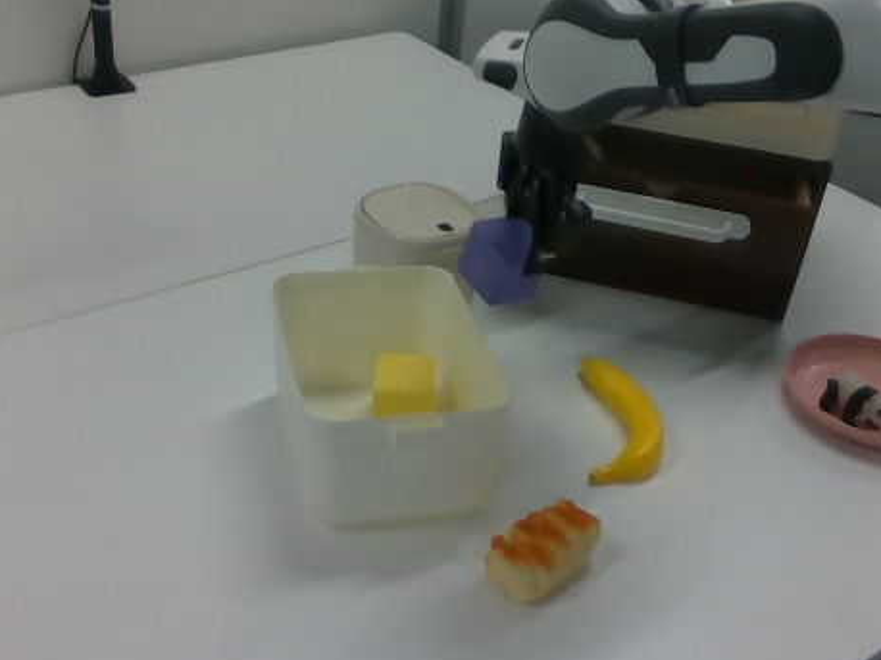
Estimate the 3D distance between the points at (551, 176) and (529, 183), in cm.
4.1
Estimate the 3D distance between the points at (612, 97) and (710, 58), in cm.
8.7
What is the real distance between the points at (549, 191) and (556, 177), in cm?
1.9
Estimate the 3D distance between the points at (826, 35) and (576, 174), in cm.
35.9
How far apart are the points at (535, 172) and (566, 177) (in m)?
0.047
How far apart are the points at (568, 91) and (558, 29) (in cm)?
4.4
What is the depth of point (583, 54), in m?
0.832
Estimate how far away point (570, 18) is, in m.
0.842
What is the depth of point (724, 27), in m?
0.754
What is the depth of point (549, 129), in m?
1.023
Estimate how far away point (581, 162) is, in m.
1.047
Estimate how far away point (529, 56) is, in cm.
87.2
